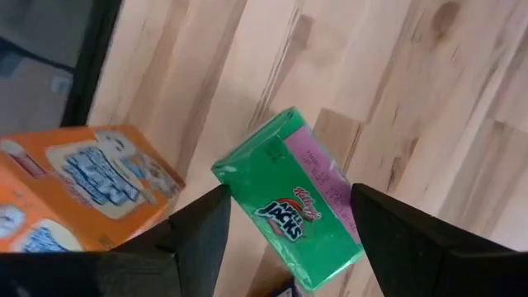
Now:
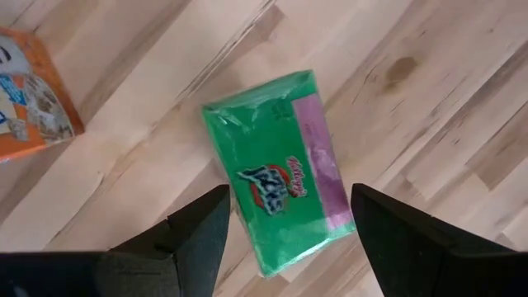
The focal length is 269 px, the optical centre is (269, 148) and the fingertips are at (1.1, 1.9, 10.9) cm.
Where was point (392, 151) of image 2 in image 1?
[467, 98]
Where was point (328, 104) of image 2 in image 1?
[383, 81]
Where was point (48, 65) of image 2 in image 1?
[144, 142]
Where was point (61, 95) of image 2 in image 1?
[160, 161]
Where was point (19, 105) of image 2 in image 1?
[142, 178]
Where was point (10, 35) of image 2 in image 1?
[114, 128]
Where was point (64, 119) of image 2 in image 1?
[170, 179]
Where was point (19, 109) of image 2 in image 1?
[143, 181]
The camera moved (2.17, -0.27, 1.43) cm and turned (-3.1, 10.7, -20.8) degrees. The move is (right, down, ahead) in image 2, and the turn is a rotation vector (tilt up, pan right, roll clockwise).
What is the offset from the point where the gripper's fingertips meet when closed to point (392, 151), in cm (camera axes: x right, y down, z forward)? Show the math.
Same point in image 1: (467, 98)
Lens distortion: small, but the shift is too small to rely on once the turn is undone
Estimated depth ≈ 23.7 cm
Right of the camera = (x − centre x) × depth ÷ focal length = (392 − 269) × 23.7 ÷ 269 = 10.8 cm
Down from the camera = (y − centre y) × depth ÷ focal length = (151 − 148) × 23.7 ÷ 269 = 0.3 cm
From the fingertips = (right, down, depth) − fingertips = (10.8, 0.3, 23.7) − (1.1, 1.9, 10.9) = (9.7, -1.6, 12.8) cm
Would the fingertips close on that exact spot? no
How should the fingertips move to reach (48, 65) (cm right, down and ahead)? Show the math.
Same point in image 1: (144, 142)
Lens distortion: small
With the camera's turn undone = (144, 142) rotated by (3.1, -10.7, 20.8) degrees = (91, 67)
Disparity in x = 91 − 48 = 43 px
Pixels from centre = 91 − 269 = -178 px
Depth = (focal length × move right − pixels from centre × move ahead) ÷ disparity = (269 × 2.17 − (-178) × 1.43) ÷ 43 = (583.73 − (-254.54)) ÷ 43 = 838.27 ÷ 43 = 19.5 cm
Right of the camera ≈ -16.3 cm
Down from the camera ≈ -6.1 cm
From the fingertips = (right, down, depth) − fingertips = (-16.3, -6.1, 19.5) − (1.1, 1.9, 10.9) = (-17.4, -8.0, 8.6) cm
Would the fingertips close on that exact spot? no
